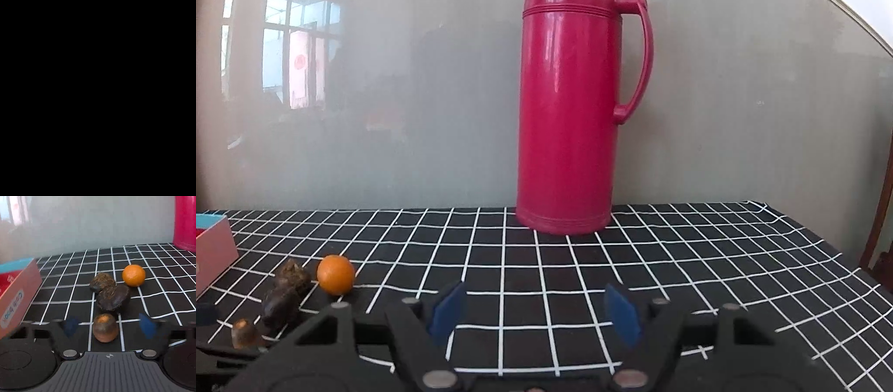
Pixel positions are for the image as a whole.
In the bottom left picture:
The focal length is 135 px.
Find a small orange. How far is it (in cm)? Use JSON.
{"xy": [133, 275], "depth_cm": 22.2}
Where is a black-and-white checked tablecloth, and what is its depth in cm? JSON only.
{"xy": [182, 294], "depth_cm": 20.9}
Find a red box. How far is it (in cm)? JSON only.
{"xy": [10, 301], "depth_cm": 15.8}
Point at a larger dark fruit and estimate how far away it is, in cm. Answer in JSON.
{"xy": [113, 299], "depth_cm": 17.5}
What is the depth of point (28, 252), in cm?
44.7
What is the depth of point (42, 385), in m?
0.035
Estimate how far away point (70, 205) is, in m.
0.376
